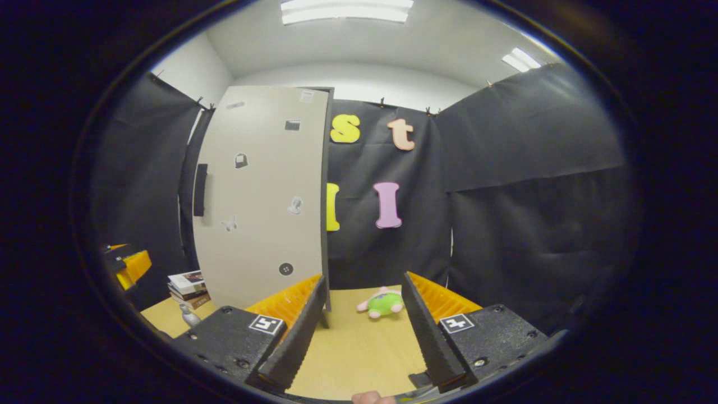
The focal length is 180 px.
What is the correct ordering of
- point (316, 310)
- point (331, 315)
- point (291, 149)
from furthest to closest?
point (331, 315) → point (291, 149) → point (316, 310)

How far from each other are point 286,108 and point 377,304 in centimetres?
83.0

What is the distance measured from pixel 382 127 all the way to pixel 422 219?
711mm

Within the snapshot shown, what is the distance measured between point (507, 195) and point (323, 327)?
1076 millimetres

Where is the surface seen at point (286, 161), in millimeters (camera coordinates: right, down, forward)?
(-192, -131, 424)

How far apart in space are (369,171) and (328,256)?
0.579 m

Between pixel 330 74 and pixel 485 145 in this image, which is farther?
pixel 330 74

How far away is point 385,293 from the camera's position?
2.111 feet

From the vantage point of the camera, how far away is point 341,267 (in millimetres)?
921

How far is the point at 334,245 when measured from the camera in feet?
3.032

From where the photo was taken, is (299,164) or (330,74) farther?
(330,74)

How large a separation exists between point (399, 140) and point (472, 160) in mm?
483

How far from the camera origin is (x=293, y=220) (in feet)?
1.389

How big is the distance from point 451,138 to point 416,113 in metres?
0.354

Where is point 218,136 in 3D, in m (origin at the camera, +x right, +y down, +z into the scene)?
(-0.354, -0.197, 0.309)

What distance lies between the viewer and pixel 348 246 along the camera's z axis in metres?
0.938

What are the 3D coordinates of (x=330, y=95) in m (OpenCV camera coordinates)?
(-0.102, -0.432, 0.498)

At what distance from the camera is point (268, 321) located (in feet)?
0.205

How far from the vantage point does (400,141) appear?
1.062 metres

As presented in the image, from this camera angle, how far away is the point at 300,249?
424mm

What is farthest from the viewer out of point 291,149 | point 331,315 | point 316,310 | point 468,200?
point 468,200

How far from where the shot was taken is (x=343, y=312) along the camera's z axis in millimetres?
643

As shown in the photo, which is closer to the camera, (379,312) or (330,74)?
(379,312)
